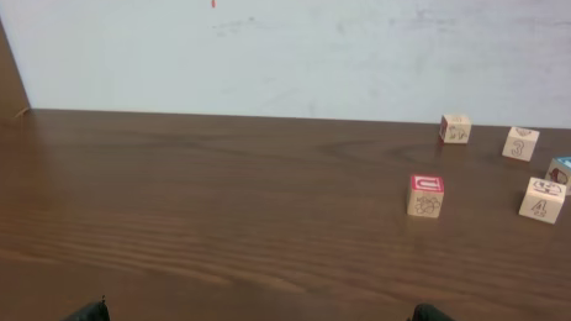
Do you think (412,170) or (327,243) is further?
(412,170)

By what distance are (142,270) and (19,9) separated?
0.49 m

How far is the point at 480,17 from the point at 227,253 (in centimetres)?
43.0

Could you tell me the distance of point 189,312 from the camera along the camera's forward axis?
29.5 centimetres

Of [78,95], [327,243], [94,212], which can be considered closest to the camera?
[327,243]

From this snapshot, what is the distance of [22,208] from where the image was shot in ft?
1.36

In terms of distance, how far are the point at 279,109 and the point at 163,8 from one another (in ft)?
0.71

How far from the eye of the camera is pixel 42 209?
16.25 inches

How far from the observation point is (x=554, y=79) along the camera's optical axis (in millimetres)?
551

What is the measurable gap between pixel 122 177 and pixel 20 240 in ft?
0.44

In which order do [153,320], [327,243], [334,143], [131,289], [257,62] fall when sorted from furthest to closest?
1. [257,62]
2. [334,143]
3. [327,243]
4. [131,289]
5. [153,320]

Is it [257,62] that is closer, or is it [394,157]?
[394,157]

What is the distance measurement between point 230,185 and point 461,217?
0.24 meters

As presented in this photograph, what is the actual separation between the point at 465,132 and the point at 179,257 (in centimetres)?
39.4

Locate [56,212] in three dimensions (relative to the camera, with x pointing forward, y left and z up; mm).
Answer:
(408, 245, -56)

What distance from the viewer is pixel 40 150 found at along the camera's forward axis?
1.759 feet

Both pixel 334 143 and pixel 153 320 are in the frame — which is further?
pixel 334 143

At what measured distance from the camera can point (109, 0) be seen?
0.56 metres

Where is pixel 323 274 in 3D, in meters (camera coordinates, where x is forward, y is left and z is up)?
(0.331, -0.031, -0.095)

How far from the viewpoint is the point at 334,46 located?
56.2 cm

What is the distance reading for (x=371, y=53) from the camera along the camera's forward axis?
0.56 meters

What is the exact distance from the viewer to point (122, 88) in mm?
629

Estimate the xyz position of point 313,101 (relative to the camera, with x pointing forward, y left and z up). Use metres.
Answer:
(0.604, -0.041, 0.086)
